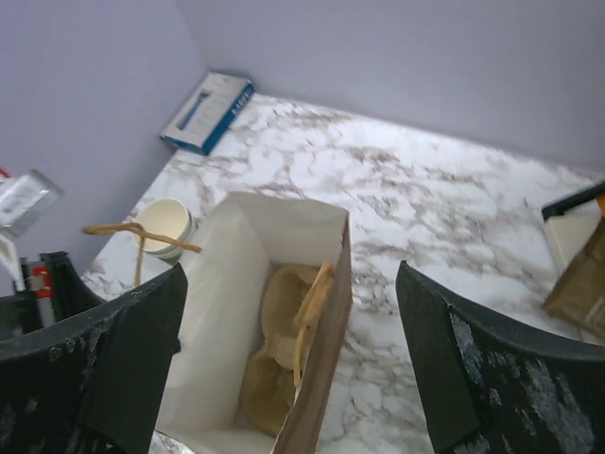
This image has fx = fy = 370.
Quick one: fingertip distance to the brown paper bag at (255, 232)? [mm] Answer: approx. 267 mm
